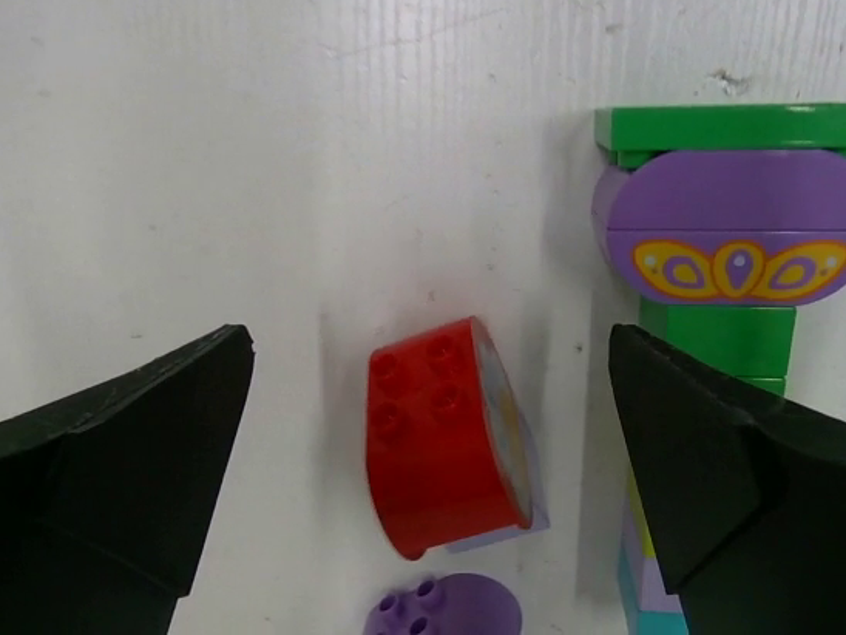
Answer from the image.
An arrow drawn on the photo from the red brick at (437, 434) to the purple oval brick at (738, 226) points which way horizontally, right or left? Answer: Right.
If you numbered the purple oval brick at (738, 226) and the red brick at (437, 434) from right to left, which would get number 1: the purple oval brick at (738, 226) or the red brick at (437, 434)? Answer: The purple oval brick.
